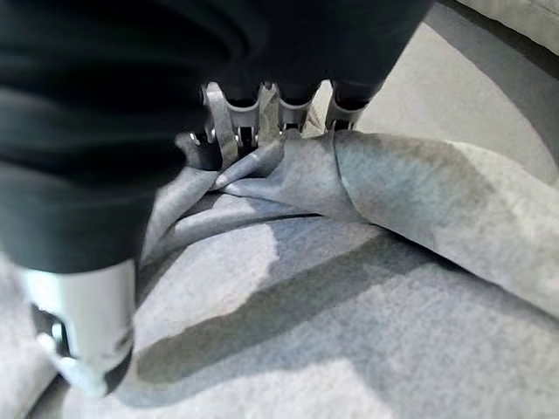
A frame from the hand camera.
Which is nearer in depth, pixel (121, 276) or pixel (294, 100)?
pixel (121, 276)

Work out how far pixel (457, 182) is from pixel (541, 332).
0.052 m

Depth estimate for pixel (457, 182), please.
0.090 m

